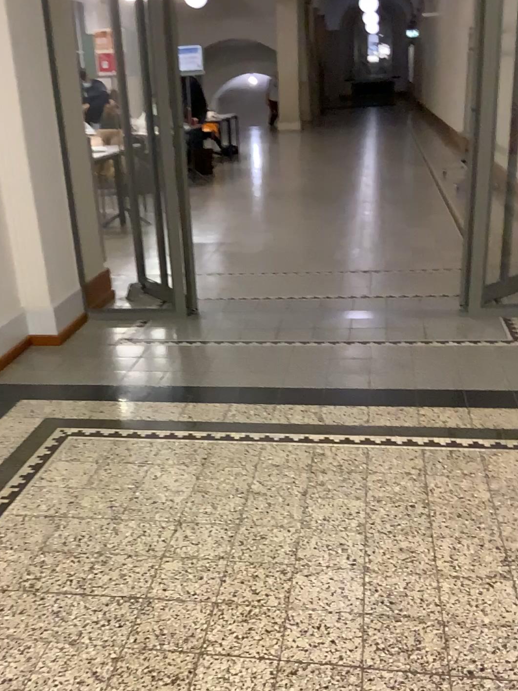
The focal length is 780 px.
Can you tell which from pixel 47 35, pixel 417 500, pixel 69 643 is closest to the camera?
pixel 69 643

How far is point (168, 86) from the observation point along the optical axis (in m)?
4.49

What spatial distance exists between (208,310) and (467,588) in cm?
287

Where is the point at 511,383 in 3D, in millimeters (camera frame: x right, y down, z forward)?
(1126, 171, 3526)

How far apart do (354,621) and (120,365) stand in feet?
7.41

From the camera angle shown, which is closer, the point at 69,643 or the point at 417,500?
the point at 69,643

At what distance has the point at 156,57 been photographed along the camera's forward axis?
4.46m

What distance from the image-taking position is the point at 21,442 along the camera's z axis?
3134 millimetres

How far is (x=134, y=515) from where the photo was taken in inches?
101

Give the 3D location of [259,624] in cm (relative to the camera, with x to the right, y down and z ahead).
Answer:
(0, 73, 202)

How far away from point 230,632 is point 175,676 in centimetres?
20

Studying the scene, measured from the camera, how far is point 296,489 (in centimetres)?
269

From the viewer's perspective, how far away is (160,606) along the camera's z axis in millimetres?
2097

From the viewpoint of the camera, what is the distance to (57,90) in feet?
14.9

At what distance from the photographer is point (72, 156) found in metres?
4.77

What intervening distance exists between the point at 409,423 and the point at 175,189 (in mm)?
2166

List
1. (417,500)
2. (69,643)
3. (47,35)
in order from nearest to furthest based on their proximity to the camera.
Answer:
(69,643) < (417,500) < (47,35)

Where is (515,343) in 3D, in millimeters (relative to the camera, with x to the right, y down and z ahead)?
(1301, -10, 4026)

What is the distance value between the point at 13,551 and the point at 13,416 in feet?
3.65

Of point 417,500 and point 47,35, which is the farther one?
point 47,35

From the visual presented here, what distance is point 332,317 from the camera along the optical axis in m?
4.52

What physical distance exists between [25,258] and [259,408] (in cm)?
174
